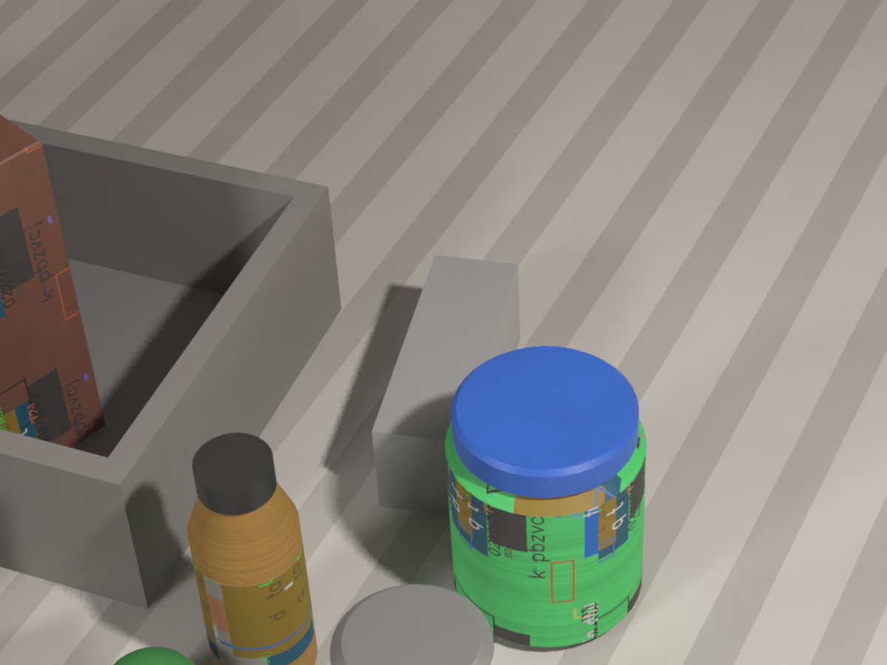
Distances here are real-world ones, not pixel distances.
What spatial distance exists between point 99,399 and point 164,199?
0.353ft

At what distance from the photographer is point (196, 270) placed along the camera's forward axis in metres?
0.969

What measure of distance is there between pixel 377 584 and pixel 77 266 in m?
0.263

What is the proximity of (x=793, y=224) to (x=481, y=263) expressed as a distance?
18.0 cm

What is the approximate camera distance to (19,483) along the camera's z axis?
805 millimetres

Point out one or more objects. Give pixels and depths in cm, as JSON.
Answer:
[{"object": "block", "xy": [431, 373], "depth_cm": 86.1}, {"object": "bottle", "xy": [249, 557], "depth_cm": 74.1}]

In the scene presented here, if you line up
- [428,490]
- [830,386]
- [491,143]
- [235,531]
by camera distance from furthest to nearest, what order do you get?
[491,143]
[830,386]
[428,490]
[235,531]

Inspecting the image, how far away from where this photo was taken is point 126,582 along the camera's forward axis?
82.3 centimetres

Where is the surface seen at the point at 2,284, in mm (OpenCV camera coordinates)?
(-182, -20, 821)

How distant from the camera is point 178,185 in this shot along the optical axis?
93.5 cm

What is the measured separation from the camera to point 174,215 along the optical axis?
94.9 cm

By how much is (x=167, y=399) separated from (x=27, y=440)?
0.191ft

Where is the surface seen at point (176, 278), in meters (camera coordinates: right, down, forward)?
(-0.131, -0.026, 0.979)

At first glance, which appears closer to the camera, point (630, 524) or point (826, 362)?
point (630, 524)

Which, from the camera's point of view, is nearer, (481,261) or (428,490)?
(428,490)

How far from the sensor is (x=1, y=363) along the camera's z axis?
0.842 meters

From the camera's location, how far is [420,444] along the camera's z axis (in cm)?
83.5

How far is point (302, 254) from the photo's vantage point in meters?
0.905
